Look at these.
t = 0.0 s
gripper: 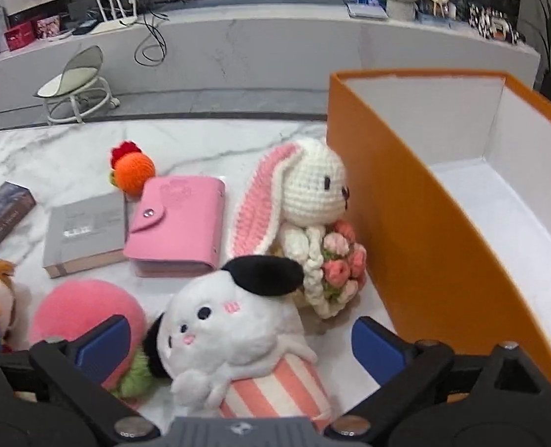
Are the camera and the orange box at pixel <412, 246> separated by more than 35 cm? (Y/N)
N
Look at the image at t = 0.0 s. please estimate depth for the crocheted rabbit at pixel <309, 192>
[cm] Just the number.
22.0
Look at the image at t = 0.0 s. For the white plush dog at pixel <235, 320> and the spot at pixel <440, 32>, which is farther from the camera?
spot at pixel <440, 32>
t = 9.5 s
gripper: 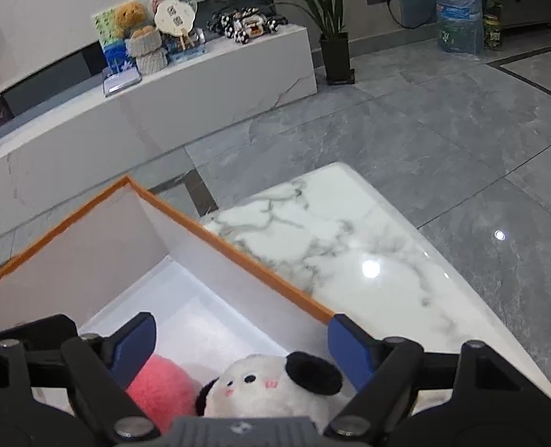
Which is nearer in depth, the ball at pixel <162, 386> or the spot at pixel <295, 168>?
ball at pixel <162, 386>
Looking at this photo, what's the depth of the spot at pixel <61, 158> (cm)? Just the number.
122.3
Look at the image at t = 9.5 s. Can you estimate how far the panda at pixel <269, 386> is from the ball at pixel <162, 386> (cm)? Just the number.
7.9
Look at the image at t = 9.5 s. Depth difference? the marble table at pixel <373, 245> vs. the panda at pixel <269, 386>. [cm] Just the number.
16.6
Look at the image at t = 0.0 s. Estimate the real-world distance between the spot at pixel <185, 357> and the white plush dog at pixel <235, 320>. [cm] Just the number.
3.3
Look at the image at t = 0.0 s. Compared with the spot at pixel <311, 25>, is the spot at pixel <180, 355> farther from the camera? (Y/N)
N
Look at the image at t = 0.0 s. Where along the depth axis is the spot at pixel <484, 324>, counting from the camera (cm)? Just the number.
15.4
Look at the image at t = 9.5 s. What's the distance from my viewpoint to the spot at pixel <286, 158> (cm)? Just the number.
123.5
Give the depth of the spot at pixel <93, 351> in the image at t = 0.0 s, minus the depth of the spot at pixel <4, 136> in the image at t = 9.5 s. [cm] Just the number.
-116.2
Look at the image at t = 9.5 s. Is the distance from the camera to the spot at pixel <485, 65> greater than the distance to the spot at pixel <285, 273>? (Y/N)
Y
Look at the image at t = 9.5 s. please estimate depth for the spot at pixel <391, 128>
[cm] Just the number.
126.4
